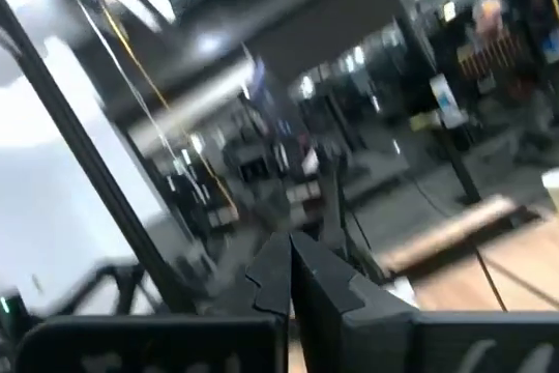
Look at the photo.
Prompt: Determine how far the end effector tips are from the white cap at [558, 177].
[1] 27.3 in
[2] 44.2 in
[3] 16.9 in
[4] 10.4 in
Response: [3]

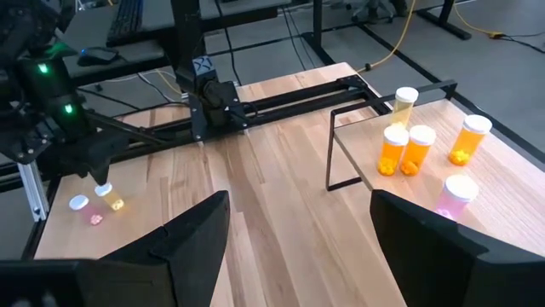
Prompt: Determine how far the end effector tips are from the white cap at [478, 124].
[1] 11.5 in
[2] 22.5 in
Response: [1]

